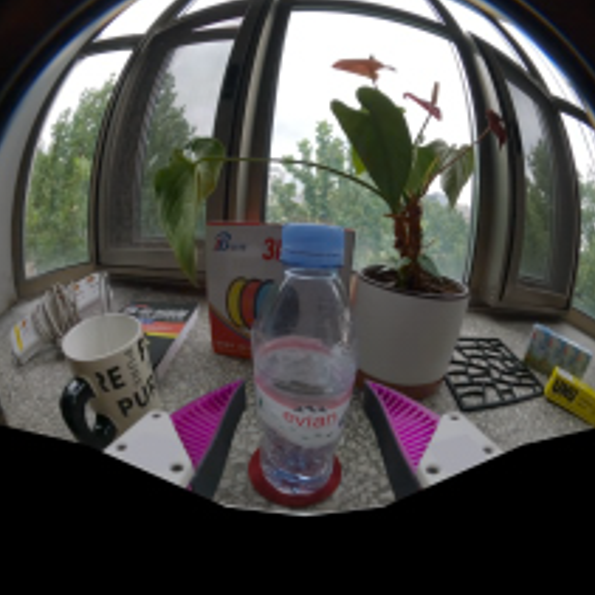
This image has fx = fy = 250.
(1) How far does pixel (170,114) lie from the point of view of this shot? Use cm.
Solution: 54.5
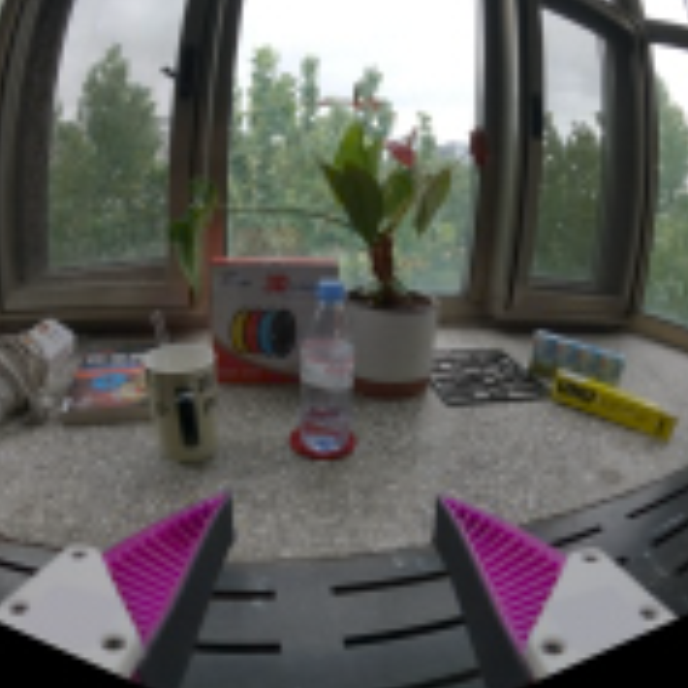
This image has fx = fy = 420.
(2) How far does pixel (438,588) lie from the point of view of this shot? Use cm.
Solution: 33.7
